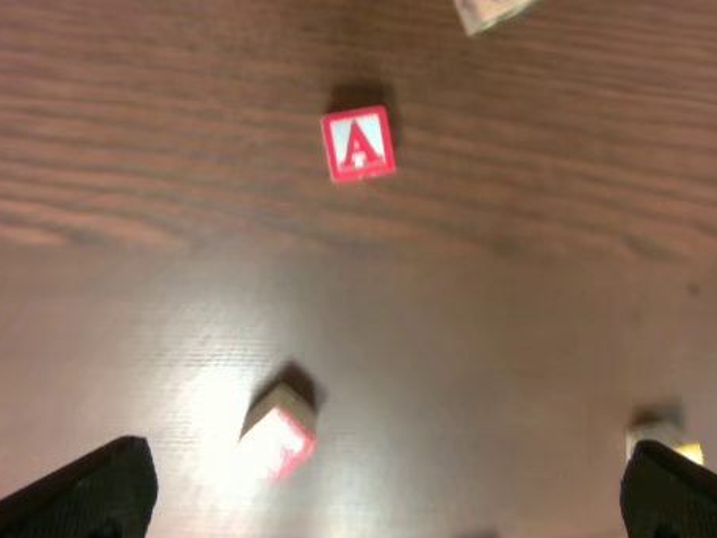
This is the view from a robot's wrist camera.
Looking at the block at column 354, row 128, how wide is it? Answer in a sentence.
To grasp the block at column 354, row 128, the gripper must open about 3.0 cm.
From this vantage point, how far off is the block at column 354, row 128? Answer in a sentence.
From where the picture was taken, the block at column 354, row 128 is about 23.0 cm away.
